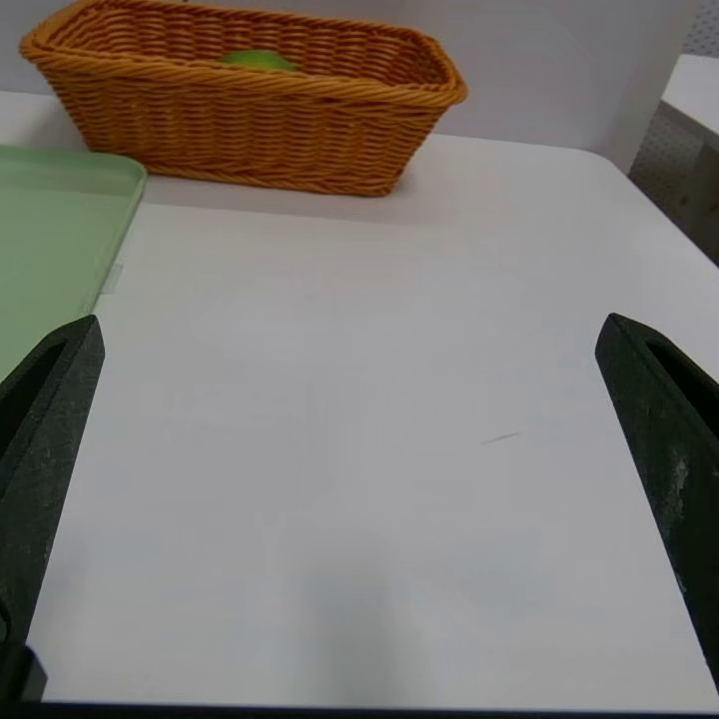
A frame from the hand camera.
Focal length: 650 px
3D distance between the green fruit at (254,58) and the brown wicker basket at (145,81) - 10.9cm
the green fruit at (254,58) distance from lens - 47.6cm
